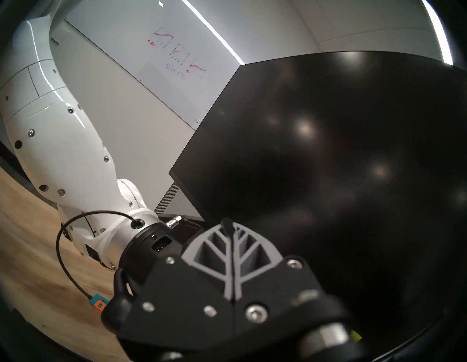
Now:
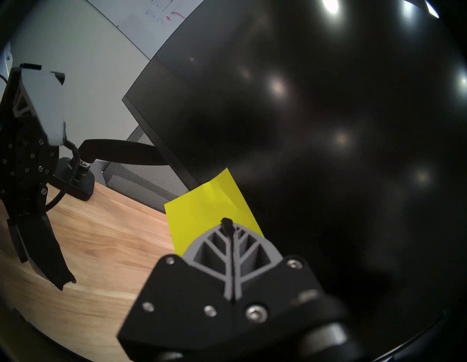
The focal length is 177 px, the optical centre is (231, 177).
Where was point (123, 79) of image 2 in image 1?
[150, 131]
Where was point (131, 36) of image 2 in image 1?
[155, 91]
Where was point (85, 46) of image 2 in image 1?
[110, 100]
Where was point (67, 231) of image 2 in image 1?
hidden
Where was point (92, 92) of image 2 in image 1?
[121, 145]
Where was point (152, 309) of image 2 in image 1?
on the gripper
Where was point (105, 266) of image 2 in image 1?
hidden
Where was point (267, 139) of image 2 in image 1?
[349, 255]
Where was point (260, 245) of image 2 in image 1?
on the gripper
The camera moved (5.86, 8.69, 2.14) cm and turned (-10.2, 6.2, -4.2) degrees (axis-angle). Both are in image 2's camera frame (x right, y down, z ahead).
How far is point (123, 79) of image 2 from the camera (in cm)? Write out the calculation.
Match in image 1: (150, 131)
Lens distortion: too large to triangulate
Estimated depth ≈ 126.9 cm
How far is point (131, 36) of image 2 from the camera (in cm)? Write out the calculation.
Match in image 1: (155, 91)
Lens distortion: too large to triangulate
Estimated depth ≈ 114.4 cm
